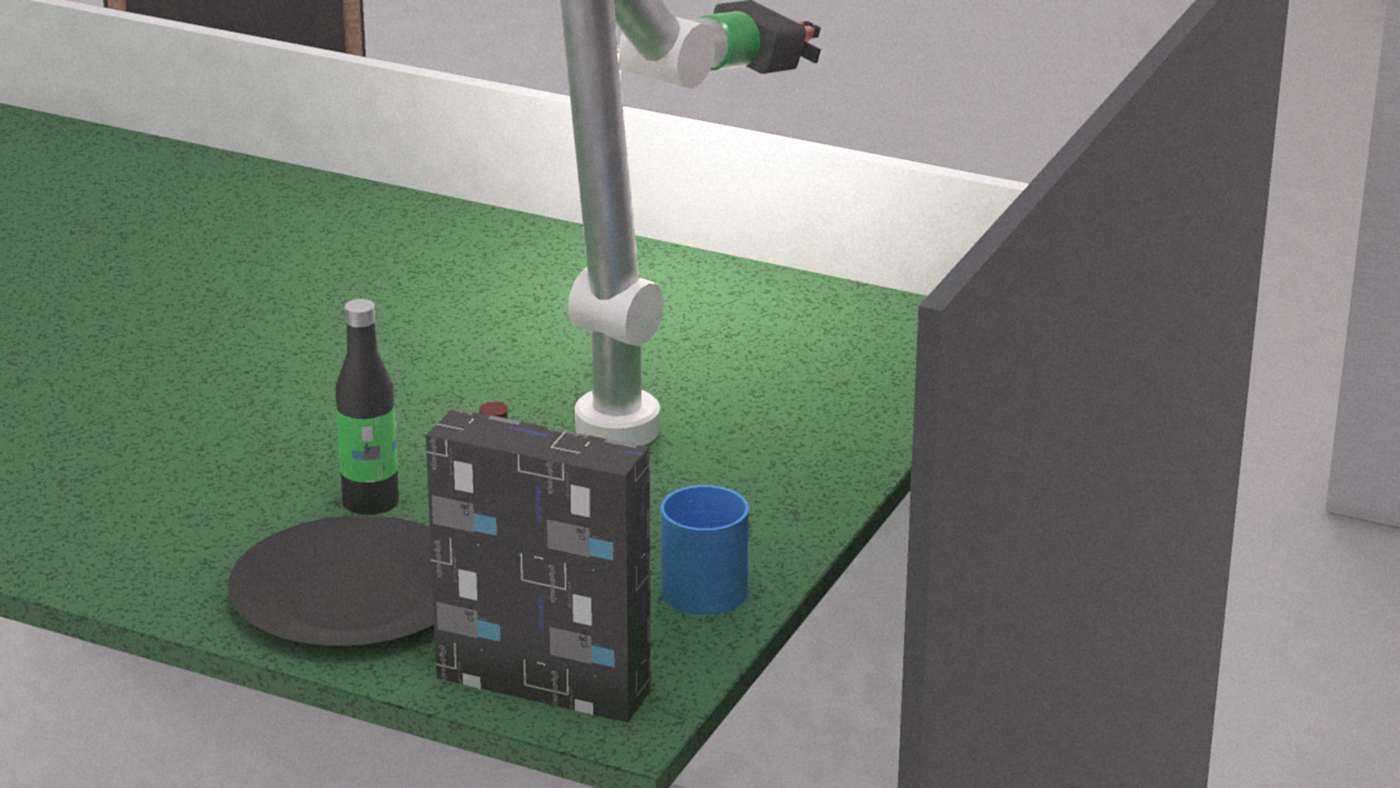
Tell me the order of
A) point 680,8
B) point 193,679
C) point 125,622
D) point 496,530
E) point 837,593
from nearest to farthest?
point 496,530
point 125,622
point 837,593
point 193,679
point 680,8

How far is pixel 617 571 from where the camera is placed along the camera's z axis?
2717 millimetres

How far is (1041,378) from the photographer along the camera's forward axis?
2.656 meters

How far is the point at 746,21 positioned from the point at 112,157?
3.511ft

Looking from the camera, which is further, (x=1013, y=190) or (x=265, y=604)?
(x=1013, y=190)

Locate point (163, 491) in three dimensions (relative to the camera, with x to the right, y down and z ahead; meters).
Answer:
(-0.570, 0.104, 3.167)

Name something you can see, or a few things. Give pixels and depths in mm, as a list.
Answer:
- plate (338, 581): 3003 mm
- bottle (366, 419): 3071 mm

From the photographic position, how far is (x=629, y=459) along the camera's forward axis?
2.690 meters

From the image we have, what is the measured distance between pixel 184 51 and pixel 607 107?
1056mm

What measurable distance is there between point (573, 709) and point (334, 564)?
0.358 meters

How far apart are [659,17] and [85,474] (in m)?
0.787

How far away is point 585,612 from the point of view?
275.3cm

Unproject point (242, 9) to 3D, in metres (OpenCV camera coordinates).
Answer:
(-0.748, -0.629, 4.873)

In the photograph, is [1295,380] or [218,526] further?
[1295,380]

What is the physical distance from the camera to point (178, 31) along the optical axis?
3.903 metres

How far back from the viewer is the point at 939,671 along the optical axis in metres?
2.555

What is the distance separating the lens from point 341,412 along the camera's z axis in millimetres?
3079

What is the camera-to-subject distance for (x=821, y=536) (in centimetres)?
309.1
